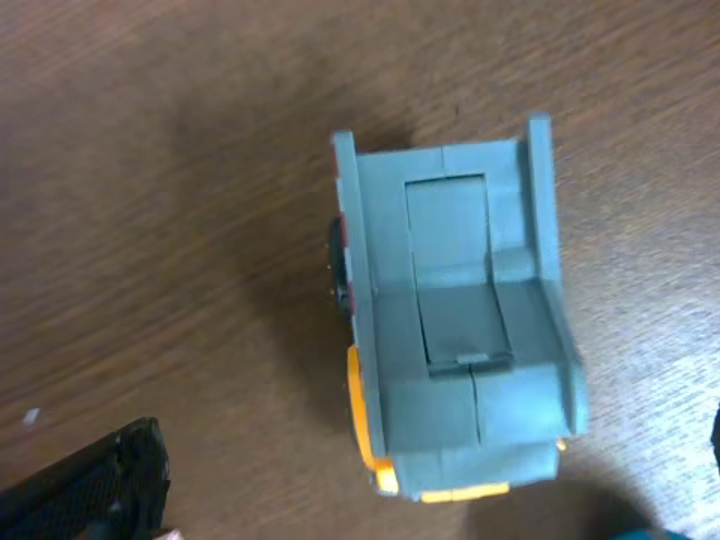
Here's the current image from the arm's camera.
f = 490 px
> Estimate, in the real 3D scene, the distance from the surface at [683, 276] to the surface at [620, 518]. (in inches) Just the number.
3.7
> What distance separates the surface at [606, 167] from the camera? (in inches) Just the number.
6.5
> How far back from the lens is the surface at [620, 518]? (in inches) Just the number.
7.0
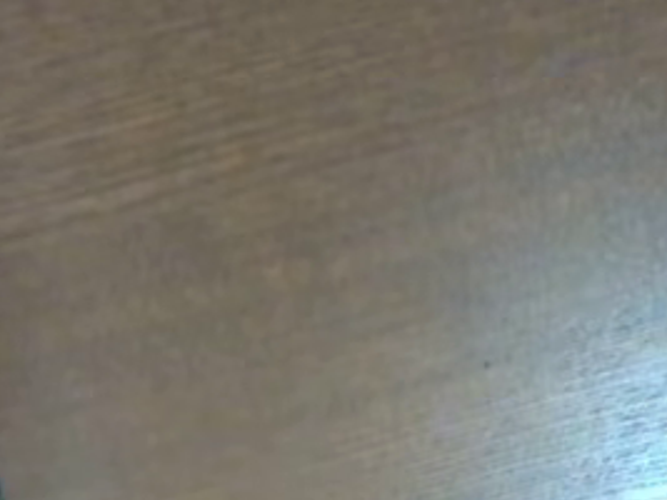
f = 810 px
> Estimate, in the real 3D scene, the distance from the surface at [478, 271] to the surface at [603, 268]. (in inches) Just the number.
1.8
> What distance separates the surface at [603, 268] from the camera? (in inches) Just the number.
11.1
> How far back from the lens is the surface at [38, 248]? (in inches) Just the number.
11.0
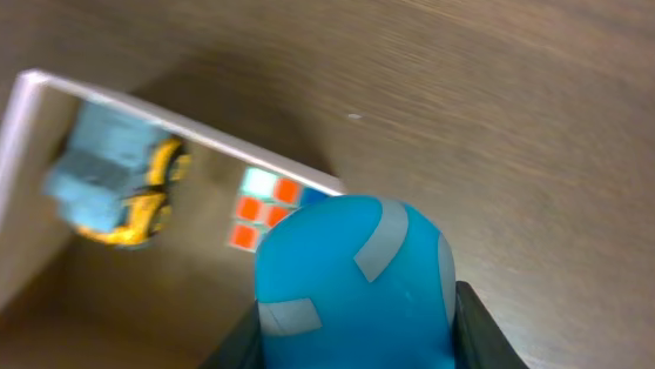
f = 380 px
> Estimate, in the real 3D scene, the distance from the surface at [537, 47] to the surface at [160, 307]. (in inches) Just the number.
14.8
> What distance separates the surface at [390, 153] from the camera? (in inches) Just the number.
12.3
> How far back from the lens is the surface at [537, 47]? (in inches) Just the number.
12.0
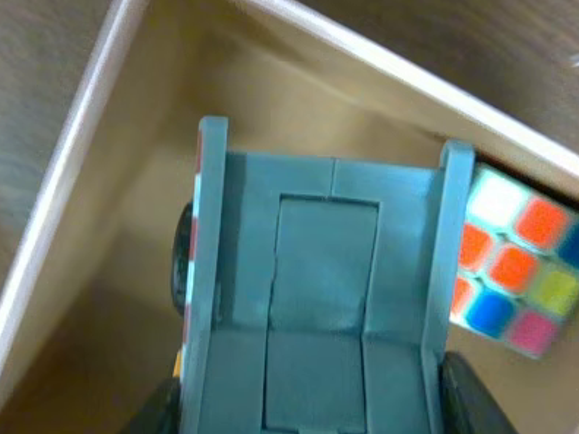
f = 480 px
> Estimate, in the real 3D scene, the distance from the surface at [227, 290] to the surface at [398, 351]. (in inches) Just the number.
1.3
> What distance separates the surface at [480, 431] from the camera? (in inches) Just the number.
2.7
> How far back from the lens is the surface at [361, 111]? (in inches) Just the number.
8.8
